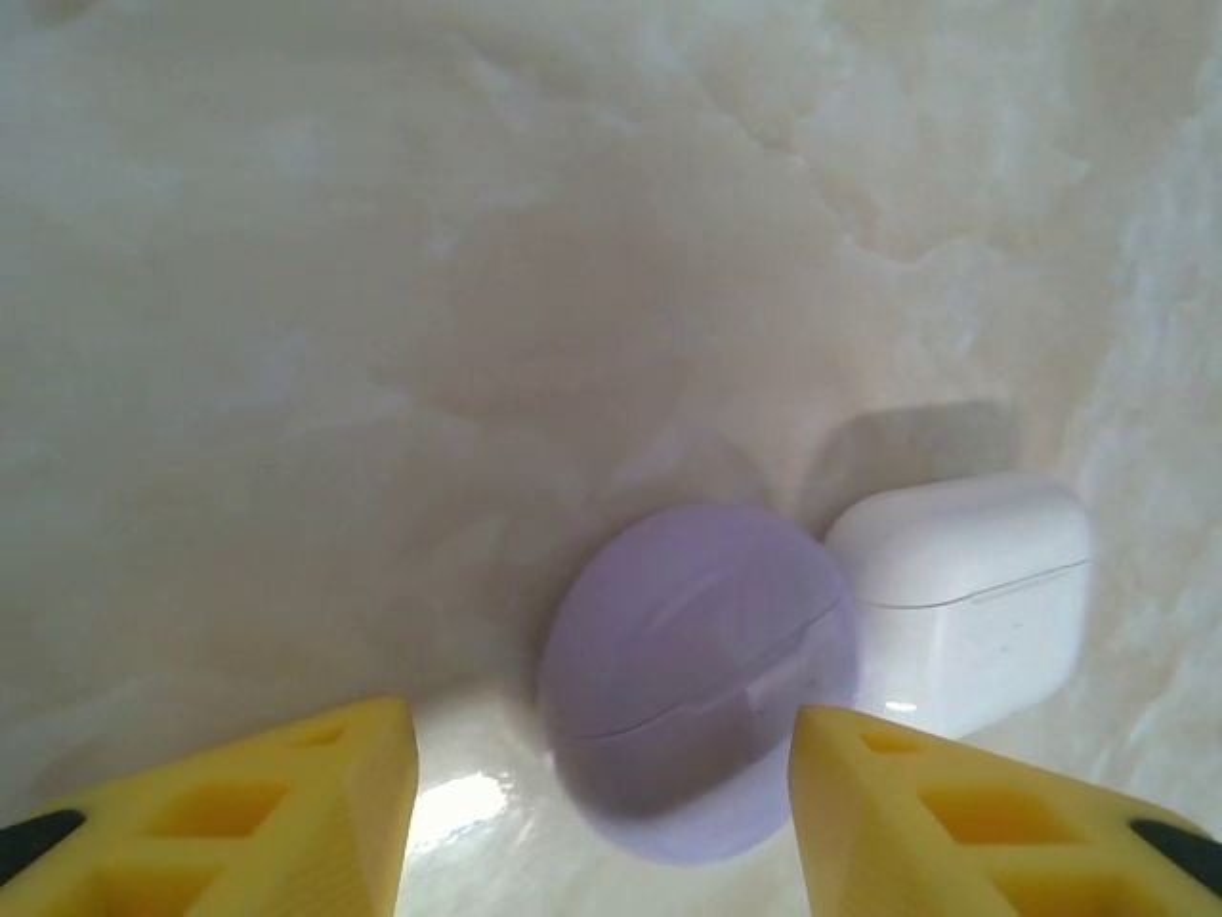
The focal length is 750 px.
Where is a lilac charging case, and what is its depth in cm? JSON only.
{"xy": [707, 625], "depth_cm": 9.2}
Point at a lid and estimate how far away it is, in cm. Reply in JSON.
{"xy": [927, 545], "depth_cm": 11.3}
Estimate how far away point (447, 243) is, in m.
0.090
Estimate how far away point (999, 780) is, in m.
0.068
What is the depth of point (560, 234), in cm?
9.7
